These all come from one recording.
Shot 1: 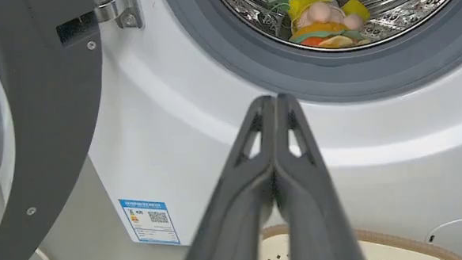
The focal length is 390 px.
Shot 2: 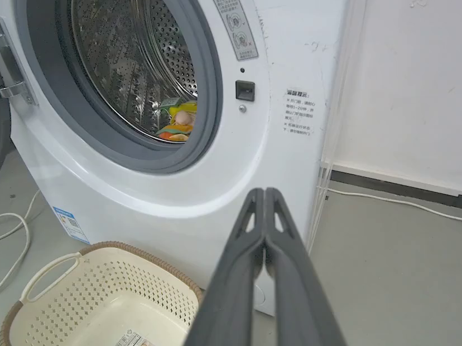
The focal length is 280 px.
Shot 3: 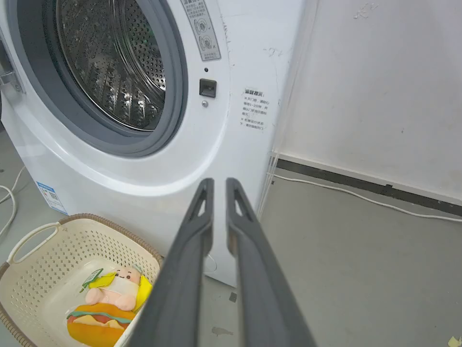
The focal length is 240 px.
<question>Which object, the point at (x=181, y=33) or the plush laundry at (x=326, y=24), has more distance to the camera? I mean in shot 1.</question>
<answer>The farther one is the plush laundry at (x=326, y=24).</answer>
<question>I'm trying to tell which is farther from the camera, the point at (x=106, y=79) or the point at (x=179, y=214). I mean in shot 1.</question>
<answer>I'd go with the point at (x=179, y=214).</answer>
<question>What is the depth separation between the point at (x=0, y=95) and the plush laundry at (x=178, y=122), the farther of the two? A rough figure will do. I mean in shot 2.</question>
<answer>About 129 mm further away.</answer>
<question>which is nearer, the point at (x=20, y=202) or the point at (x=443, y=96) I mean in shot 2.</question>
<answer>The point at (x=443, y=96) sits closer.</answer>
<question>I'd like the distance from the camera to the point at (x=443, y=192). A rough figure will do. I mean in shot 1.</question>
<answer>444 mm, roughly.</answer>
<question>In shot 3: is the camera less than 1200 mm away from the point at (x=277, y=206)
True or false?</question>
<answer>True</answer>
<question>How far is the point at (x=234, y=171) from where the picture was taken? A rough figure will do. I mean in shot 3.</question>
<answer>It's 344 mm away.</answer>
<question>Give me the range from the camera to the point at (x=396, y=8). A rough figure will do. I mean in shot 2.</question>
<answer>The depth is 596 mm.</answer>
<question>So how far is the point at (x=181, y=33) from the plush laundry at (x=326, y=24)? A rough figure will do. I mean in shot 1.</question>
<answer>220 mm or so.</answer>
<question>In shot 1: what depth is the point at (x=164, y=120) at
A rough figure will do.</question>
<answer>Close to 454 mm.</answer>
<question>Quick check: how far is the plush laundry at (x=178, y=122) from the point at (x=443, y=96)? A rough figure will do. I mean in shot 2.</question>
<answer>approx 658 mm</answer>
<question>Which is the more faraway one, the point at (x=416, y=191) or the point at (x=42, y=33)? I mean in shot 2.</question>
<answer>It's the point at (x=416, y=191).</answer>
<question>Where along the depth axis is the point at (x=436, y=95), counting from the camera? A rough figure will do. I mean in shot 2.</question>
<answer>648 mm from the camera.</answer>
